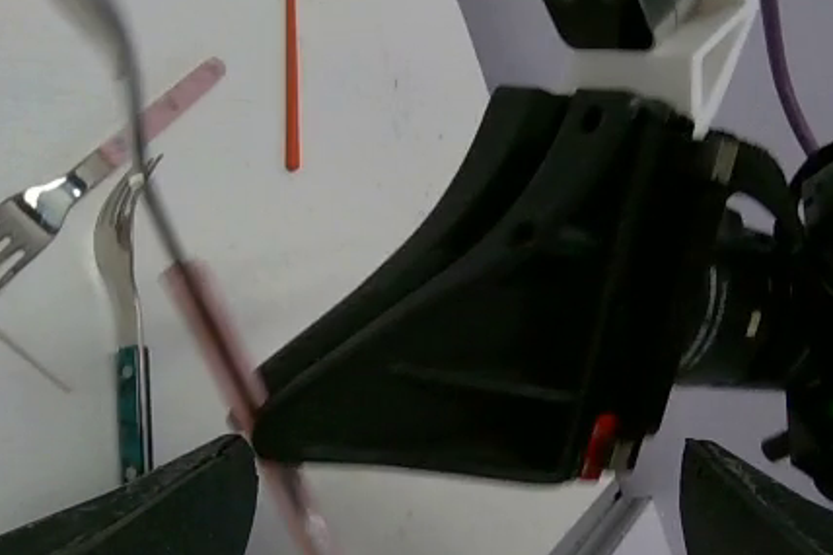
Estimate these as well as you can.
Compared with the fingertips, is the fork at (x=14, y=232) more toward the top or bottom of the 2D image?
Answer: top
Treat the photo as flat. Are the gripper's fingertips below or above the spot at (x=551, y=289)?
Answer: below
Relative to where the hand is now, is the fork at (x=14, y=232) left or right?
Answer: left
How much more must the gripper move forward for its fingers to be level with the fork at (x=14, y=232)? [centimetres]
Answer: 16.7 centimetres
